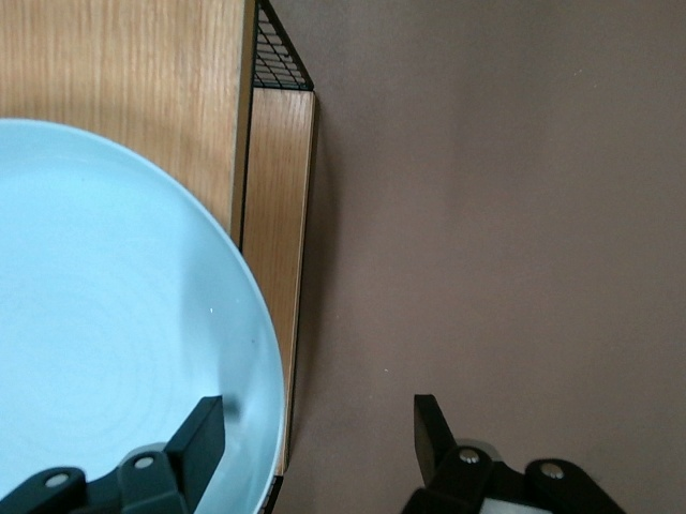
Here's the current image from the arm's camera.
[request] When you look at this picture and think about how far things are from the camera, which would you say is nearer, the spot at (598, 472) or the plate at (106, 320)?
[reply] The plate at (106, 320), it seems.
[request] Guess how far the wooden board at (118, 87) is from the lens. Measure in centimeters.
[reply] Depth: 14.4 centimeters.
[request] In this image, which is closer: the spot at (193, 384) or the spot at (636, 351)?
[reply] The closer one is the spot at (193, 384).
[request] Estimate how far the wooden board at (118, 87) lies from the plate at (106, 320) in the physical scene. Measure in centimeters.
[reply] Best guess: 8.4 centimeters.
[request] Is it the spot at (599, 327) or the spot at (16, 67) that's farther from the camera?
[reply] The spot at (599, 327), it's more distant.
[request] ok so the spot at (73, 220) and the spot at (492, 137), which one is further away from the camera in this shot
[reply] Looks like the spot at (492, 137).
